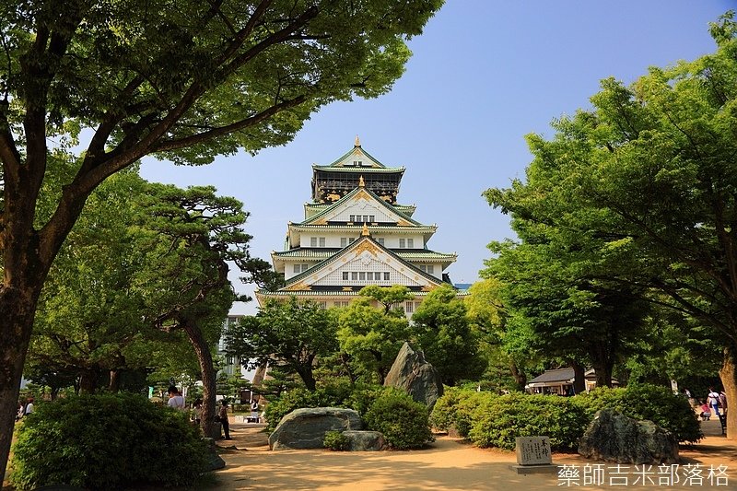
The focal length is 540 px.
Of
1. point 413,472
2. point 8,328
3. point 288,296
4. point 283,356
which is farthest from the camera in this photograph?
point 288,296

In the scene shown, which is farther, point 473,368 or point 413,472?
point 473,368

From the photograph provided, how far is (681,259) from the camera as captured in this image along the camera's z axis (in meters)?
10.3

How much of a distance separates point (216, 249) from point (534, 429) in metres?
9.83

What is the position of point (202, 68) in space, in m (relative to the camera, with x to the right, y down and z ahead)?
(-1.97, -2.10, 6.34)

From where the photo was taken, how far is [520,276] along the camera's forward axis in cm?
1449

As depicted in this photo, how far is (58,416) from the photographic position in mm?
7863

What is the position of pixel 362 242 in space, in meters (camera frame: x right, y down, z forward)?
(-0.47, -0.22, 41.69)

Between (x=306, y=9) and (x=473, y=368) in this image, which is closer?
(x=306, y=9)

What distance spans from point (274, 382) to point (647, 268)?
1771cm

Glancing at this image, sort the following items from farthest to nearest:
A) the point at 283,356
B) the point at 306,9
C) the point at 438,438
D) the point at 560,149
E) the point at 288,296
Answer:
1. the point at 288,296
2. the point at 283,356
3. the point at 438,438
4. the point at 560,149
5. the point at 306,9

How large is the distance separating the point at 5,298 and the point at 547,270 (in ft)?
36.5

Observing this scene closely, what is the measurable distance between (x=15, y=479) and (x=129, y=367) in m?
13.4

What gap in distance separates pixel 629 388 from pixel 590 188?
6.25 metres

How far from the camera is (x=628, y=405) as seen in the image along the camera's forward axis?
41.9 ft

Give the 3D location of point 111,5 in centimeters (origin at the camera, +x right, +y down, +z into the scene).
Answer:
(-306, -286, 637)

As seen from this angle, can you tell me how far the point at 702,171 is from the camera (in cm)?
938

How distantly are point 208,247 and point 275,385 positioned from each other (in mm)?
10891

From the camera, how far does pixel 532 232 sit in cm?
1478

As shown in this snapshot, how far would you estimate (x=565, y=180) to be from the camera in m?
10.1

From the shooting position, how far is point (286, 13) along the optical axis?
7602 millimetres

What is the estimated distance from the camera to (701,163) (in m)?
9.30

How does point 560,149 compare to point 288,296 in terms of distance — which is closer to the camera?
point 560,149
